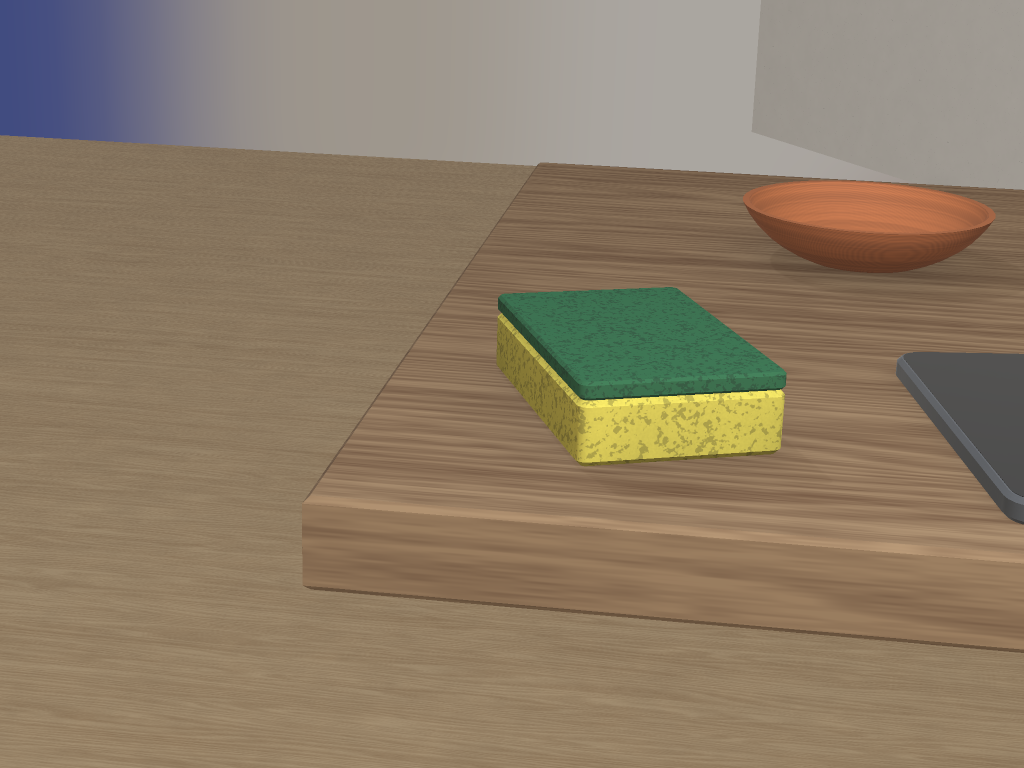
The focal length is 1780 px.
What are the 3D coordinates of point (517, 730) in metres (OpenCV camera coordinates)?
(0.006, 0.401, 2.066)

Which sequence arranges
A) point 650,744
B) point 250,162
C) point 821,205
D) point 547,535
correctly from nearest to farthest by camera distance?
point 547,535 < point 821,205 < point 650,744 < point 250,162

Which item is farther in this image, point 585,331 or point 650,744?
point 650,744

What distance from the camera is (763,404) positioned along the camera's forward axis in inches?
21.88

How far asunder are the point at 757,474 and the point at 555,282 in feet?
0.758

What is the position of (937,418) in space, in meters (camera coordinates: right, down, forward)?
(0.140, 0.011, 0.588)

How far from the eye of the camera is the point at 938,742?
2068mm

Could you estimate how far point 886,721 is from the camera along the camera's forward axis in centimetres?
211.3

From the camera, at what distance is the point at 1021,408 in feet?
1.934

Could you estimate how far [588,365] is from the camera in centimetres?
55.5

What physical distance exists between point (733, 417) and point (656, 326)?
0.188ft

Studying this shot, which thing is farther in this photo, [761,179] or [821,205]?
[761,179]

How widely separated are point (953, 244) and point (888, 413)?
0.620 feet

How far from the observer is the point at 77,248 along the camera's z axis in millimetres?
4173

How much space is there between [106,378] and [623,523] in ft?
9.371

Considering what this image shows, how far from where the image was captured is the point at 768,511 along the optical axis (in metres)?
0.518

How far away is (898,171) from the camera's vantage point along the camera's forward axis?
527.2 cm

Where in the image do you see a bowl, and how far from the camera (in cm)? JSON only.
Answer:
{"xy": [870, 216], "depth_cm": 85.1}
